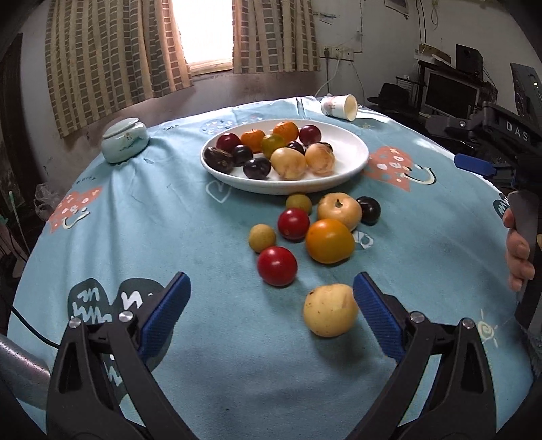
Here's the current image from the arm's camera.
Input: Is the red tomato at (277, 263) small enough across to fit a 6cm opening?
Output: Yes
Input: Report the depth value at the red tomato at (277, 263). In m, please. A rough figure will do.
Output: Roughly 0.15m from the viewpoint.
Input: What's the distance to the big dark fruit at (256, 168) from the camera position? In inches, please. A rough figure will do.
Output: Approximately 10in.
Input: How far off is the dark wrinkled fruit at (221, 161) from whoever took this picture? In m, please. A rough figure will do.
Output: Around 0.27m.
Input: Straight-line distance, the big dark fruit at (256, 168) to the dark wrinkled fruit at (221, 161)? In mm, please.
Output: Approximately 53mm.
